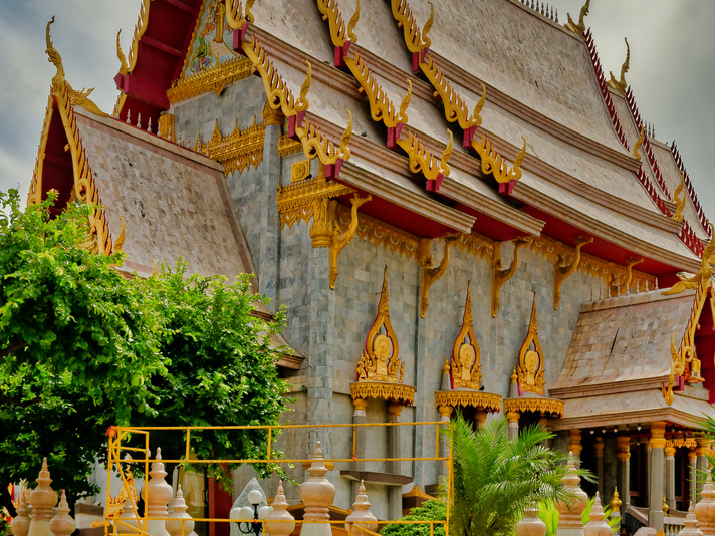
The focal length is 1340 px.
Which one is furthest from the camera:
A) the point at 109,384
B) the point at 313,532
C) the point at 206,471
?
the point at 206,471

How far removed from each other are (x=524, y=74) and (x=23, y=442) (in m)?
19.8

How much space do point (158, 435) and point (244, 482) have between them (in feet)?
17.8

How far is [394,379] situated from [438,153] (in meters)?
4.91

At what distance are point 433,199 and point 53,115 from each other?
6.95m

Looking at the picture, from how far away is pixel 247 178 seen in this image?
2473 cm

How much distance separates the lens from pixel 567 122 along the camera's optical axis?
1293 inches

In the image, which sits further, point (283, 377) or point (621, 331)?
point (621, 331)

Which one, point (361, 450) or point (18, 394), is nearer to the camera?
point (18, 394)

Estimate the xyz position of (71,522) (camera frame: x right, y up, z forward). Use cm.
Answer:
(-287, -255, 1372)

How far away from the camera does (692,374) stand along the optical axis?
26494mm

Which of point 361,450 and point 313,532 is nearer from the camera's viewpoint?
point 313,532

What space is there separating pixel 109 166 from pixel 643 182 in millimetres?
16502

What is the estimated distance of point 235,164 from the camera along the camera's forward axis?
985 inches

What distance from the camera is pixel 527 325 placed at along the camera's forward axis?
27.7m

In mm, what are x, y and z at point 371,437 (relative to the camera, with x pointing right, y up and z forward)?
(243, -2942, 23493)

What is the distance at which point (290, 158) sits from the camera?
24.1 meters

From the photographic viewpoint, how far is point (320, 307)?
2301cm

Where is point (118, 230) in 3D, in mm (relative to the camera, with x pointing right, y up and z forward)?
(-3842, 615, 21782)

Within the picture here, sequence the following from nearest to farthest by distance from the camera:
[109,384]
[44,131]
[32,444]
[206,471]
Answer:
1. [109,384]
2. [32,444]
3. [206,471]
4. [44,131]

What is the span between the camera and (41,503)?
13808 mm

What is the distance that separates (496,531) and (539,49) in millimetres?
24250

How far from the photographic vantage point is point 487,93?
30.1 metres
